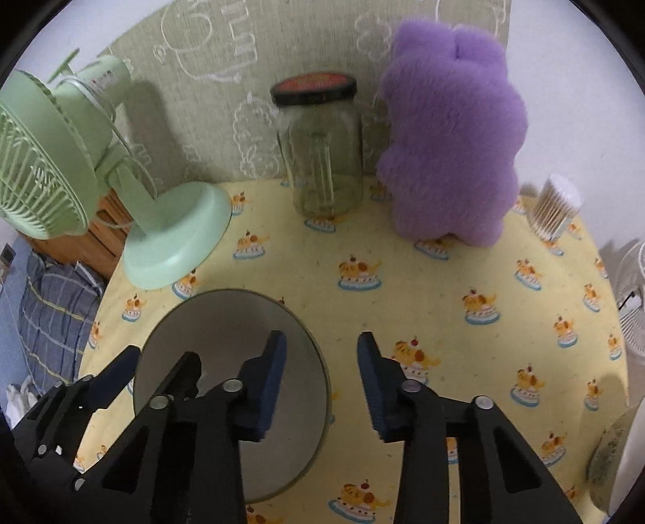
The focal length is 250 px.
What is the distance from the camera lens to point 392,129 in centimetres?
18.6

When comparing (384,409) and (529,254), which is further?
(529,254)

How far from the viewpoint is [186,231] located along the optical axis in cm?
25.0

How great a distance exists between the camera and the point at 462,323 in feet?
0.591

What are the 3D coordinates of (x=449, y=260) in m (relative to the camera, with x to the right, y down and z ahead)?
(0.121, -0.015, 0.212)

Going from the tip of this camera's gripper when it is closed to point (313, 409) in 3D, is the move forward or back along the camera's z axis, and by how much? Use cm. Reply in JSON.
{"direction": "back", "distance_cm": 2.2}

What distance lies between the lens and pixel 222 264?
0.241m

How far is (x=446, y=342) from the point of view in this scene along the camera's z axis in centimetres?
17.5

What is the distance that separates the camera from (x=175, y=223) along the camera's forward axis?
25.8cm

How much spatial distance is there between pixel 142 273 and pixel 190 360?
19.0cm

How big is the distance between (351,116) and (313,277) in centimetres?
14.2

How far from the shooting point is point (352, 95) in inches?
6.06

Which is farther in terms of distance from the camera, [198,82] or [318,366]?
[198,82]

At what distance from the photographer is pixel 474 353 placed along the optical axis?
0.165 m

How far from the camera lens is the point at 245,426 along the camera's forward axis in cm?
6.3

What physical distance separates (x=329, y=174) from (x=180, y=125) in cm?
22.6

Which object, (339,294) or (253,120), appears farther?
(253,120)

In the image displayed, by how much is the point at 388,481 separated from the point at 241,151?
377mm

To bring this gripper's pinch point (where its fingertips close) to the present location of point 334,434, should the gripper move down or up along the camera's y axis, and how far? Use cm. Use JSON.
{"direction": "down", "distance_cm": 7.6}

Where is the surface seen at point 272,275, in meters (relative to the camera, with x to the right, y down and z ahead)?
(-0.044, -0.001, 0.226)

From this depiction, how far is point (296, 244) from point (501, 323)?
0.208 m

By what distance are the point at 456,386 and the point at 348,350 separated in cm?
9.0

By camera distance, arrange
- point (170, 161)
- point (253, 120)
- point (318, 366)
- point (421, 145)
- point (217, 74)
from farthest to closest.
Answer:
point (170, 161) > point (253, 120) > point (217, 74) > point (421, 145) > point (318, 366)

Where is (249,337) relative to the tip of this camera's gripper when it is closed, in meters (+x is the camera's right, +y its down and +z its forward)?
(-0.044, 0.000, 0.013)

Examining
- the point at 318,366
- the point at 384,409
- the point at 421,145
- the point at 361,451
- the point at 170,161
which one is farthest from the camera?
the point at 170,161

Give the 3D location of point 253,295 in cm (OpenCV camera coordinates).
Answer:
(-3.9, 1.1, 14.0)

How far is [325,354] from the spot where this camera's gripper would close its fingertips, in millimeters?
59
